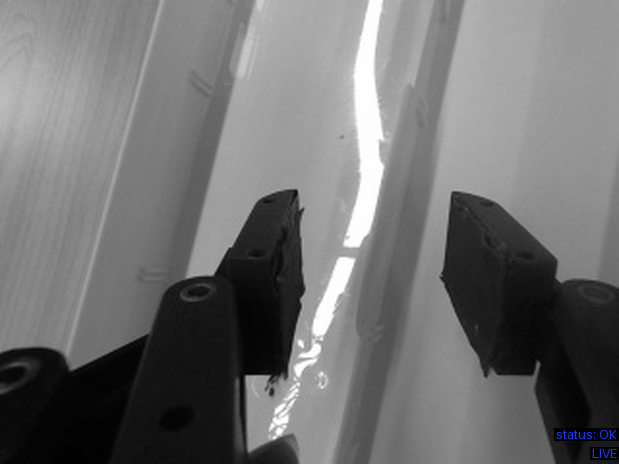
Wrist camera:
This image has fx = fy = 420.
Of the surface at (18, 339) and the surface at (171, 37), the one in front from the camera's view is the surface at (171, 37).
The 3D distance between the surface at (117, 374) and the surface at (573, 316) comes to 8 cm.
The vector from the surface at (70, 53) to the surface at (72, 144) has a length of 7 cm.
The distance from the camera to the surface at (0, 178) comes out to 34 cm.
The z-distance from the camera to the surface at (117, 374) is 7 cm.
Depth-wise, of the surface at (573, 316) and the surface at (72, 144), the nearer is the surface at (573, 316).
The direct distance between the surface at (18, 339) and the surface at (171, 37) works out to 27 cm.
